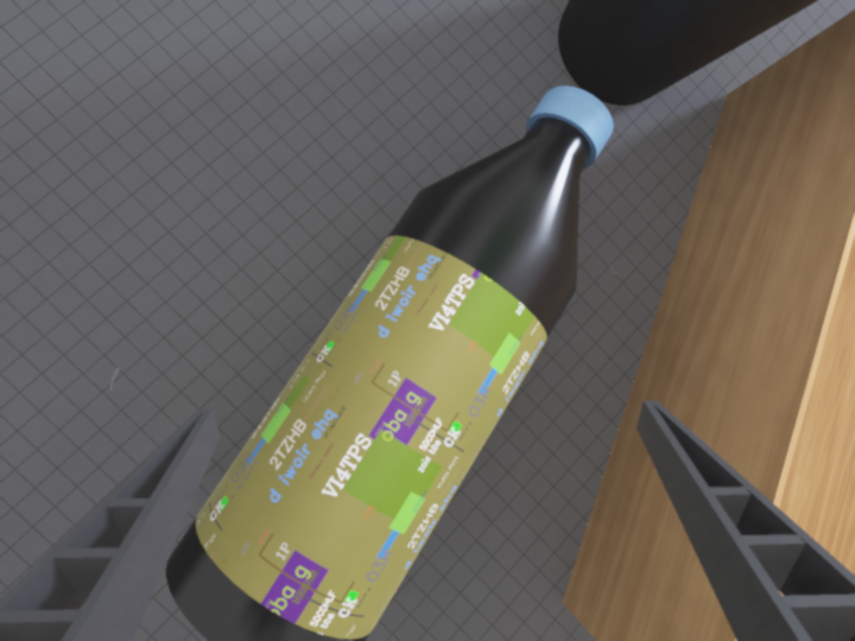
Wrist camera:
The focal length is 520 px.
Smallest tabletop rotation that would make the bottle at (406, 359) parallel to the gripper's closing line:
56 degrees
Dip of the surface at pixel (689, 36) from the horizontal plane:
83 degrees
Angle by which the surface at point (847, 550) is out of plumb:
90 degrees
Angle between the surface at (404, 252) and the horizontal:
51 degrees
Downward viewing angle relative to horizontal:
79 degrees
